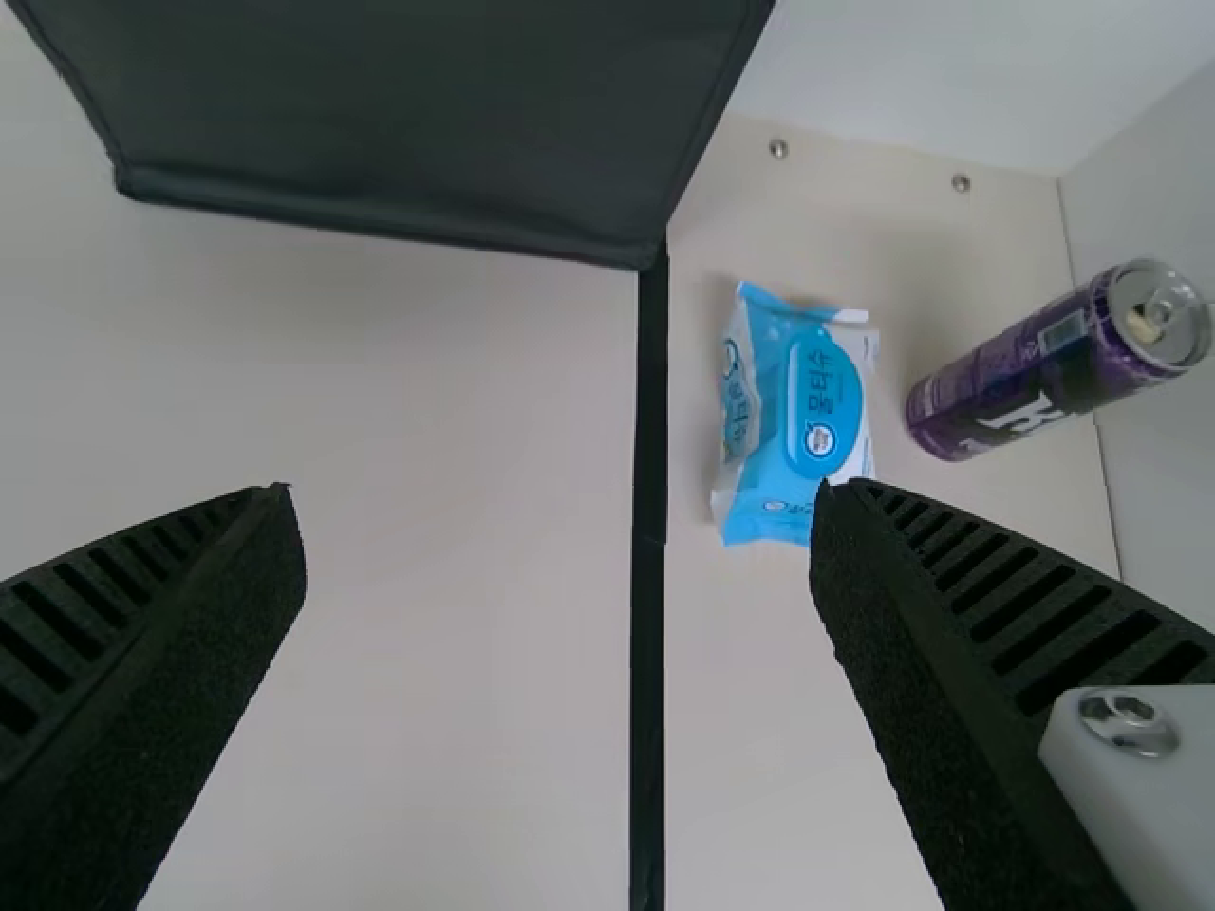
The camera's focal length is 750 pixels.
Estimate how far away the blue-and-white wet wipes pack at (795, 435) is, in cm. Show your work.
Real span ≈ 12.9 cm
Endpoints: (788, 542), (804, 309)
Span in pixels = √((804 − 788)² + (542 − 309)²) = 234 px
Depth = focal length × real span / span in pixels = 750 × 12.9 / 234 = 41.3 cm
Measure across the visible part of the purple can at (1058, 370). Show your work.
Real span ≈ 5.2 cm
Endpoints: (1036, 314), (1076, 413)
Span in pixels = √((1076 − 1036)² + (413 − 314)²) = 107 px
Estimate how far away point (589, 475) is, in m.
0.411
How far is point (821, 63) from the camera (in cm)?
46.0
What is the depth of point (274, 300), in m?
0.399
